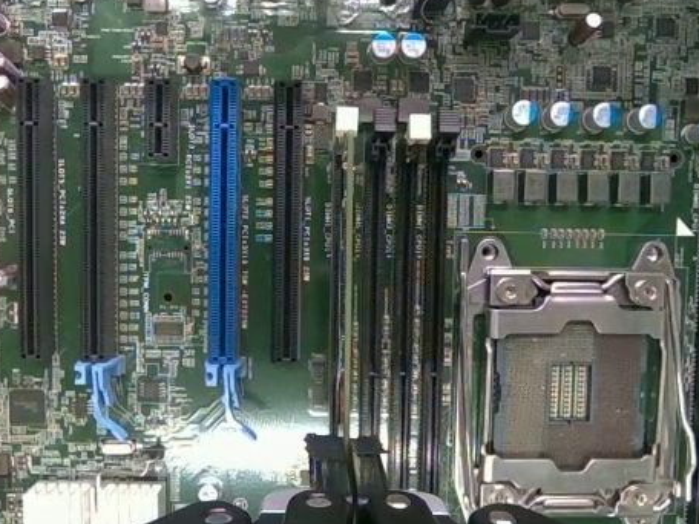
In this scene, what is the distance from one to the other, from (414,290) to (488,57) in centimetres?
8.1

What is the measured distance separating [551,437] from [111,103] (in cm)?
18.4

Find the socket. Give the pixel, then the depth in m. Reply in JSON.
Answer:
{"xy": [574, 393], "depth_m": 0.207}

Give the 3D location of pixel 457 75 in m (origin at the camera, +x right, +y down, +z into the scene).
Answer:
(0.036, -0.062, 0.202)

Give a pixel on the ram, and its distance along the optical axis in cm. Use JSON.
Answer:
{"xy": [350, 291], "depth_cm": 20.1}

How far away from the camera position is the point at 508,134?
20.4 centimetres

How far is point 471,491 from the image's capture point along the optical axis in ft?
0.675

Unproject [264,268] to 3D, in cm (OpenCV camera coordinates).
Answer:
(-2.8, 0.2, 20.1)

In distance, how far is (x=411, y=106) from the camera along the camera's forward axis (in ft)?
0.632

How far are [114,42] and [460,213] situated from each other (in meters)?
0.128

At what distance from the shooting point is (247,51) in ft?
0.648

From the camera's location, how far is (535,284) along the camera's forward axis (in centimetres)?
20.3

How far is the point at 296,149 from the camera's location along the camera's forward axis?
0.650ft

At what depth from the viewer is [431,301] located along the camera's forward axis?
203mm

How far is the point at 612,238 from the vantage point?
0.208m

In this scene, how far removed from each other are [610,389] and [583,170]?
2.93 inches
